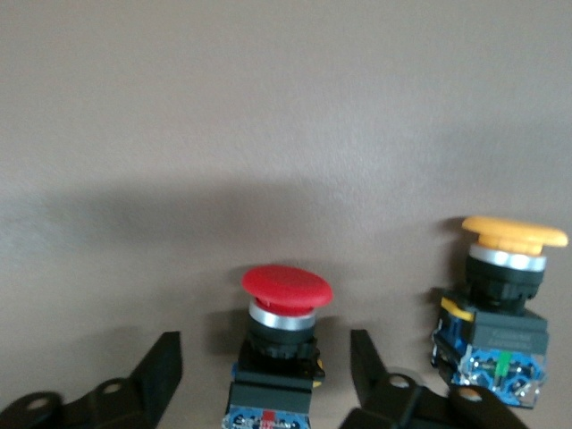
wrist cam: the orange-capped button at x=506, y=299 above or below the jaws' center line, how far
[A] down: 2.8 centimeters [B] up: 2.8 centimeters
B
Which direction and how far sideways to align the fingertips with the orange-capped button at x=506, y=299?
[A] left: 10.0 centimeters [B] right: 10.0 centimeters
B
Say the depth of the orange-capped button at x=506, y=299.
[A] 14.0 centimeters [B] 30.7 centimeters [C] 6.4 centimeters
A
